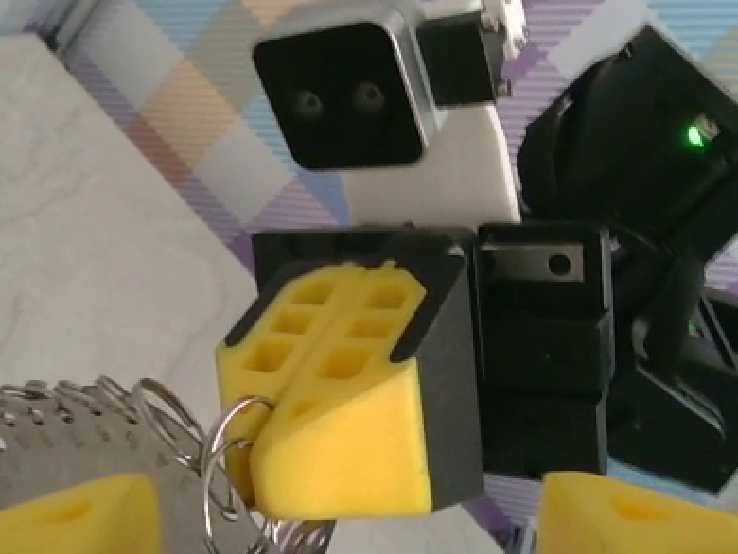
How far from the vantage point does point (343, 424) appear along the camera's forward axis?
0.145 m

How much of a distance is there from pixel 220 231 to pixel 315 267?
2.134ft

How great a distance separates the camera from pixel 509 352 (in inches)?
7.87

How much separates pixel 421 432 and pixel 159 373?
0.461m

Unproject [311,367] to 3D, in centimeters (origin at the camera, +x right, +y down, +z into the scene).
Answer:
(-1.2, 1.9, 15.7)

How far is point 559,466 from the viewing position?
197 millimetres

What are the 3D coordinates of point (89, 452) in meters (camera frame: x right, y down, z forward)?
(-0.064, 0.040, 0.169)

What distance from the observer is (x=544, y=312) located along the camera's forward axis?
0.653ft

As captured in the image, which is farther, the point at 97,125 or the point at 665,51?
the point at 97,125

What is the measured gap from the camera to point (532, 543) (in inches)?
31.37

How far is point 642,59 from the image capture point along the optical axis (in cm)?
24.3

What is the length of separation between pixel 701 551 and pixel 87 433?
0.134m

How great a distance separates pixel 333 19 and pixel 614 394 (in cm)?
16.6

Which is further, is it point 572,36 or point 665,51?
point 572,36

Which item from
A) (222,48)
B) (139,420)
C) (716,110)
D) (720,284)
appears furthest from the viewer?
(222,48)

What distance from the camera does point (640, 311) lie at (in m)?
0.265

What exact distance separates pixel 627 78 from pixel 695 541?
0.664 ft

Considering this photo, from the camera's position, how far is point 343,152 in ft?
0.649

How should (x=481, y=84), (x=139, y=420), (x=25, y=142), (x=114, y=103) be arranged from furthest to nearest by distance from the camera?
(x=114, y=103) → (x=25, y=142) → (x=481, y=84) → (x=139, y=420)

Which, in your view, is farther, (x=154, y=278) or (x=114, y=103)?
(x=114, y=103)

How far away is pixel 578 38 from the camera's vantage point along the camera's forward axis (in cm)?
64.6

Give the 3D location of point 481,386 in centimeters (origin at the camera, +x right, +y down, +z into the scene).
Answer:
(3.0, 2.9, 20.4)

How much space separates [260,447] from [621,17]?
0.597 meters
